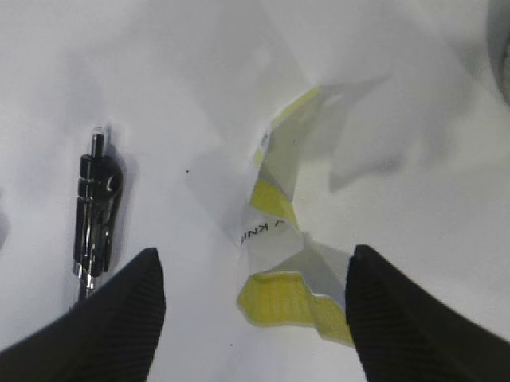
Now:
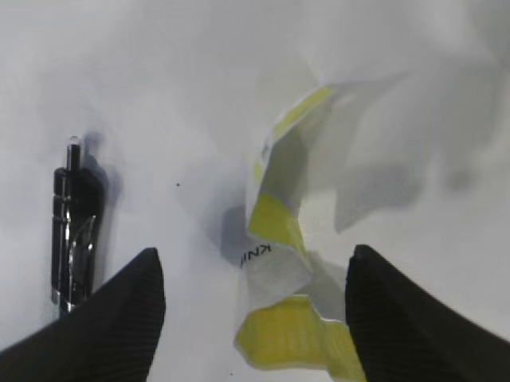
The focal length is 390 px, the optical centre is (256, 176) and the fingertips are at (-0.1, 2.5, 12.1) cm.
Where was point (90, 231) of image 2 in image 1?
[109, 211]
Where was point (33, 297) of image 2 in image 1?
[56, 266]
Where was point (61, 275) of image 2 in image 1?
[83, 249]
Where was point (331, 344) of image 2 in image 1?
[321, 313]
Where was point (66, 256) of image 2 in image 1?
[88, 232]
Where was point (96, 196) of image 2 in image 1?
[115, 180]
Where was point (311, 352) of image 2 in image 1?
[303, 314]
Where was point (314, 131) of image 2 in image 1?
[306, 125]
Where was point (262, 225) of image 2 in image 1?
[260, 206]
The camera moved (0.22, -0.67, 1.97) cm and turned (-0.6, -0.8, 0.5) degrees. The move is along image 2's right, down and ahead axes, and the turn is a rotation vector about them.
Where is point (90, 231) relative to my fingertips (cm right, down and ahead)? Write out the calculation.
In image 1: (109, 211)
Lens distortion: small
With the camera's turn undone = (109, 211) rotated by (0.6, 0.8, -0.5) degrees = (116, 208)
Parallax in x = 116 - 90 = 26 px
Pixels from centre = 116 - 256 = -140 px
Depth = (focal length × move right - pixels from centre × move ahead) / parallax = (390 × 0.22 - (-140) × 1.97) / 26 = (85.8 - (-275.8)) / 26 = 361.6 / 26 = 13.9 cm
Right of the camera = (x - centre x) × depth / focal length = (90 - 256) × 13.9 / 390 = -5.9 cm
Down from the camera = (y - centre y) × depth / focal length = (231 - 176) × 13.9 / 390 = 2.0 cm
Offset = (right, down, depth) - fingertips = (-5.9, 2.0, 13.9) - (-0.1, 2.5, 12.1) = (-5.8, -0.5, 1.8) cm
Between the fingers? no
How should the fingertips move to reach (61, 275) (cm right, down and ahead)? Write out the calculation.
In image 1: (83, 249)
Lens distortion: small
With the camera's turn undone = (83, 249) rotated by (0.6, 0.8, -0.5) degrees = (90, 246)
Parallax in x = 90 - 61 = 29 px
Pixels from centre = 90 - 256 = -166 px
Depth = (focal length × move right - pixels from centre × move ahead) / parallax = (390 × 0.22 - (-166) × 1.97) / 29 = (85.8 - (-327.02)) / 29 = 412.82 / 29 = 14.2 cm
Right of the camera = (x - centre x) × depth / focal length = (61 - 256) × 14.2 / 390 = -7.1 cm
Down from the camera = (y - centre y) × depth / focal length = (275 - 176) × 14.2 / 390 = 3.6 cm
Offset = (right, down, depth) - fingertips = (-7.1, 3.6, 14.2) - (-0.1, 2.5, 12.1) = (-7.0, 1.1, 2.1) cm
Between the fingers? no
